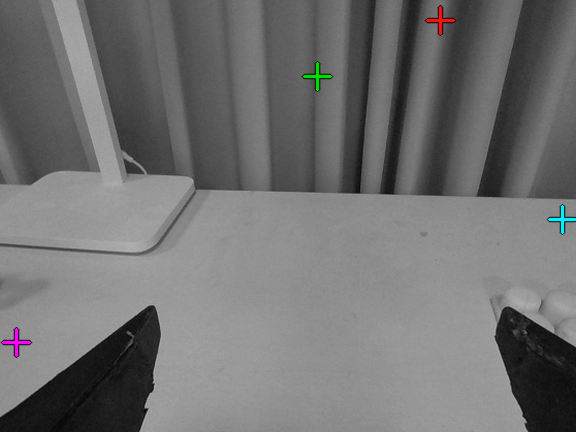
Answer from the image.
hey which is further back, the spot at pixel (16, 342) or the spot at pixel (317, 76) the spot at pixel (317, 76)
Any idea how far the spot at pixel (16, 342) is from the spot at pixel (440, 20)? about 51.6 cm
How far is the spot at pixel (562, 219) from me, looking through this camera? about 47.9 cm
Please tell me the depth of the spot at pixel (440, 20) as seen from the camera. about 45.6 cm
